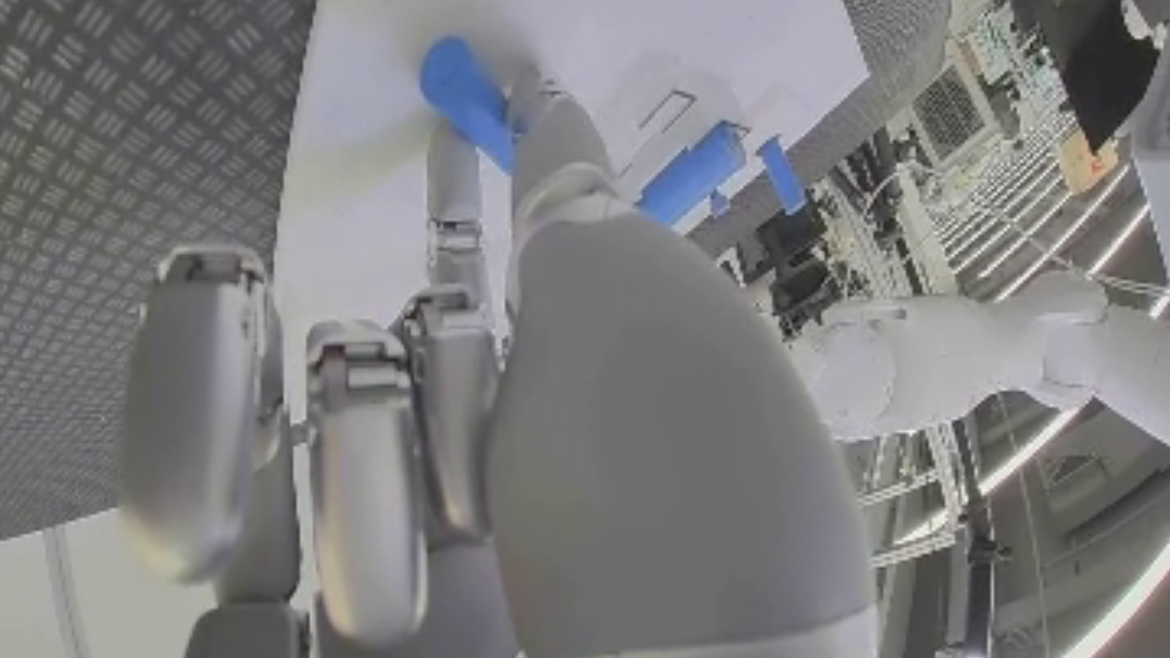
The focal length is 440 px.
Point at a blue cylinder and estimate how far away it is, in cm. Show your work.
Location: (454, 79)
Opposite edges: (450, 122), (498, 89)
Size in the image = sqrt((498 - 450)**2 + (122 - 89)**2) = 58 px
Real size ~ 1.4 cm
Distance from the camera = focal length * real size / size in the image = 440 * 1.4 / 58 = 10.6 cm
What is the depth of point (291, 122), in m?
0.100
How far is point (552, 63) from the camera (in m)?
0.125
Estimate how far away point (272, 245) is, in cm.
13.4
